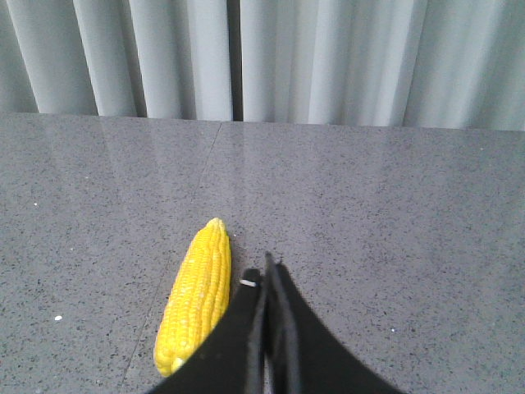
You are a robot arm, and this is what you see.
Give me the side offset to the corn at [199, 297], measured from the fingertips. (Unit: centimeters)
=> 5.3 centimeters left
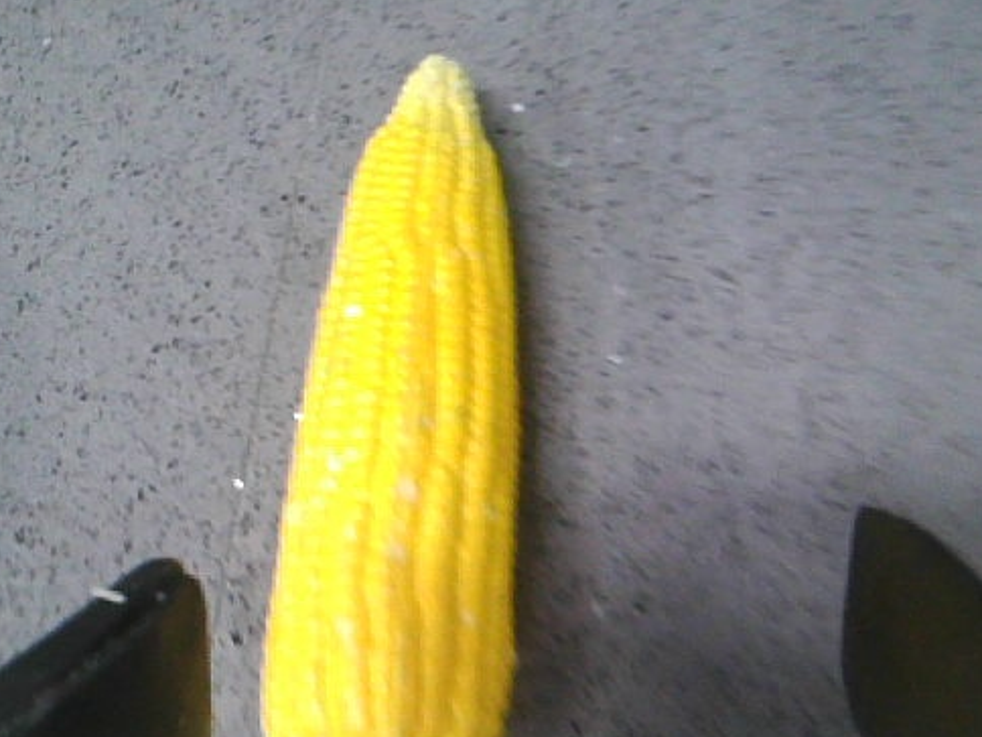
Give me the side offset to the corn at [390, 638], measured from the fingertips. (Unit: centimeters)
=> 2.7 centimeters left
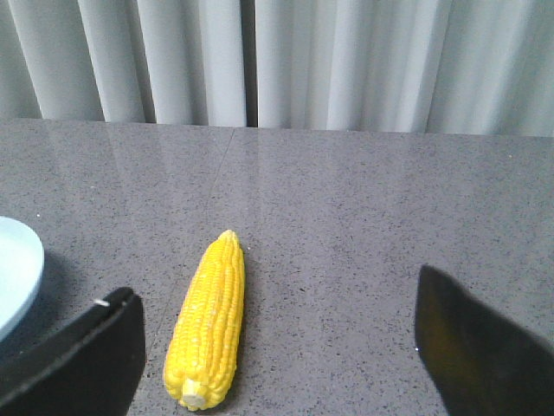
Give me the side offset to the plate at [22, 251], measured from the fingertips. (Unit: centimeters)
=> 25.6 centimeters left
